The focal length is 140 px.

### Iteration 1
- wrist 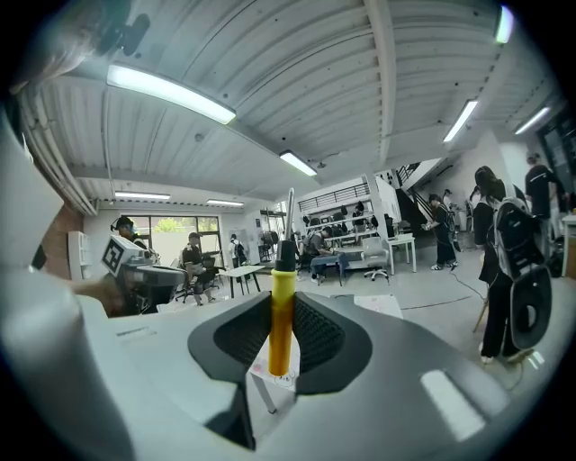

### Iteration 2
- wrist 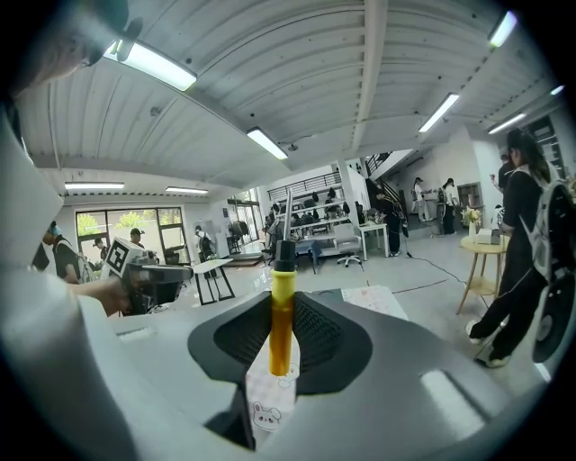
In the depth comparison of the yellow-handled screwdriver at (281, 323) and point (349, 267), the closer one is the yellow-handled screwdriver at (281, 323).
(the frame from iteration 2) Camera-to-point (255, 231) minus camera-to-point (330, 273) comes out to 2.9 m.
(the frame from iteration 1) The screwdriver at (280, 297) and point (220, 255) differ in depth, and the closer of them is the screwdriver at (280, 297).
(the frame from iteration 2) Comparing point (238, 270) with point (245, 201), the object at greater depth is point (245, 201).
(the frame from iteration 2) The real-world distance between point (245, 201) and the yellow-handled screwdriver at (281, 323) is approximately 5.6 m.
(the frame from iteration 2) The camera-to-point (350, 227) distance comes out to 3.0 m.
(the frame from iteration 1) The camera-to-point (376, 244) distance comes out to 2.8 m.
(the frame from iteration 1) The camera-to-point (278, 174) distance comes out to 3.4 m.
